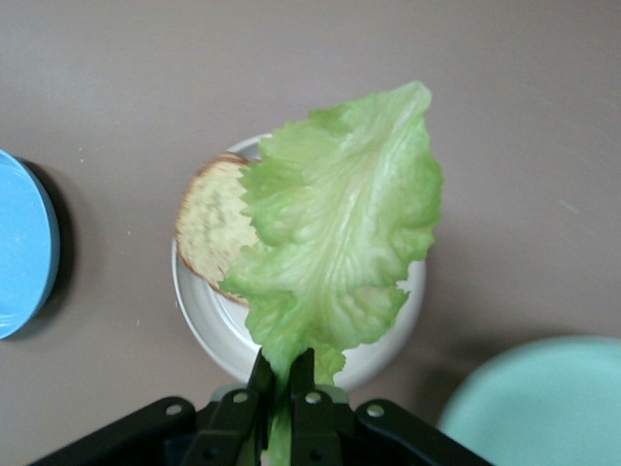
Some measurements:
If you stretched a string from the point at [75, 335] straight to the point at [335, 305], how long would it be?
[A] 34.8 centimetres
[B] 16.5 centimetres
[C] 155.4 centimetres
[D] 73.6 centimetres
[A]
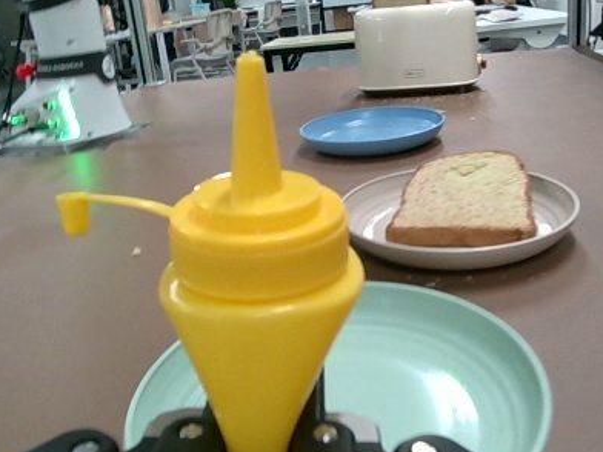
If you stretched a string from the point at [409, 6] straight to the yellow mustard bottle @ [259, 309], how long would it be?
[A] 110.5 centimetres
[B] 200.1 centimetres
[A]
